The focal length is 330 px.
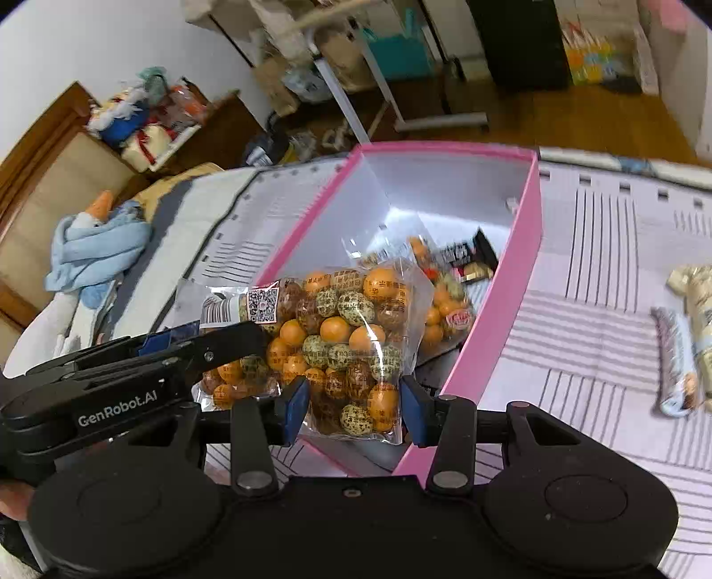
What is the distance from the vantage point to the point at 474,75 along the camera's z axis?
1.23 m

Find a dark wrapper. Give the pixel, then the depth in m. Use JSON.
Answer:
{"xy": [472, 258], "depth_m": 0.318}

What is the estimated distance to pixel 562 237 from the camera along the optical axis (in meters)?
0.29

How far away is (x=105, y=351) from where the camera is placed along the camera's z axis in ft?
0.52

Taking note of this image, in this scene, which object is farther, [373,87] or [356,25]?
[373,87]

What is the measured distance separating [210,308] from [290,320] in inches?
2.70

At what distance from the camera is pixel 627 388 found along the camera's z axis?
0.20m

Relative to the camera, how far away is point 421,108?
1177 millimetres

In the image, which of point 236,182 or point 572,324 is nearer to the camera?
point 572,324

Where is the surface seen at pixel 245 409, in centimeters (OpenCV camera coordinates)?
(-2.9, 2.7, 8.5)

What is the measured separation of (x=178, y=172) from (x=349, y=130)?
76.9cm

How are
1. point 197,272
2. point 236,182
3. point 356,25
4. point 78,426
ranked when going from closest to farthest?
1. point 78,426
2. point 197,272
3. point 236,182
4. point 356,25

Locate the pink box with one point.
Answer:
(525, 250)

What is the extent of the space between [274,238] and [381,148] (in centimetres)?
23.4

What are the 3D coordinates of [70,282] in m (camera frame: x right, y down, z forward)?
(-0.765, -0.072, 0.658)

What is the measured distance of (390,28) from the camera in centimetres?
115.9

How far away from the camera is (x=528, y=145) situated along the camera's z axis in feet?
3.04

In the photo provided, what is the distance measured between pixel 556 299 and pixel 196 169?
1.09 meters

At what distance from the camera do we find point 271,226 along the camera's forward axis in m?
0.52
